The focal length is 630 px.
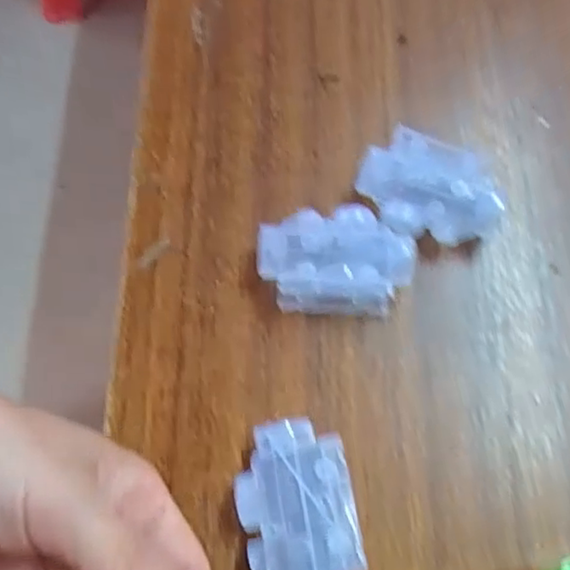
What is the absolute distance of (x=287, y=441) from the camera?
26.0 centimetres

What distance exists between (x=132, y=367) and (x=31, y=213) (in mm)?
1171

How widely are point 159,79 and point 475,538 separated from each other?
0.272 m

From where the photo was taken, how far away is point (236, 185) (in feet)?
1.063

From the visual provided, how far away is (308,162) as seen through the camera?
0.323 m

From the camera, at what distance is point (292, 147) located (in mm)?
326

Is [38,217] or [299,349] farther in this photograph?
[38,217]

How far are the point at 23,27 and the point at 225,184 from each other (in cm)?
102.0

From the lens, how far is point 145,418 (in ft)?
0.943

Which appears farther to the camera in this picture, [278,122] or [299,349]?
[278,122]

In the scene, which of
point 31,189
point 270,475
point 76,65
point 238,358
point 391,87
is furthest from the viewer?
point 31,189

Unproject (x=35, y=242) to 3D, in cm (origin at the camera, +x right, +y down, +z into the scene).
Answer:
(-53.4, -9.4, 140.4)

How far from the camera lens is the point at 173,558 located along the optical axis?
0.729 ft

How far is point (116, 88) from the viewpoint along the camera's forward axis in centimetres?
123.7

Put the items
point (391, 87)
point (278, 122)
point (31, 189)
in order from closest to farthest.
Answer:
point (278, 122), point (391, 87), point (31, 189)

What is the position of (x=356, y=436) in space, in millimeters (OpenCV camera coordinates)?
(31, 66, 279)

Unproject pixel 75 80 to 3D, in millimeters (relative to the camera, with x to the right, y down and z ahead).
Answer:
(-405, -397, 1248)

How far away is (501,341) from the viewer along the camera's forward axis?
29.3 centimetres

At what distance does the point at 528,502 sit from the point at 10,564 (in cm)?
20.4

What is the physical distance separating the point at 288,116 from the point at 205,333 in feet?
0.396

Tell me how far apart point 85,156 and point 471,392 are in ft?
4.069

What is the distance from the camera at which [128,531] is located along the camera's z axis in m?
0.221
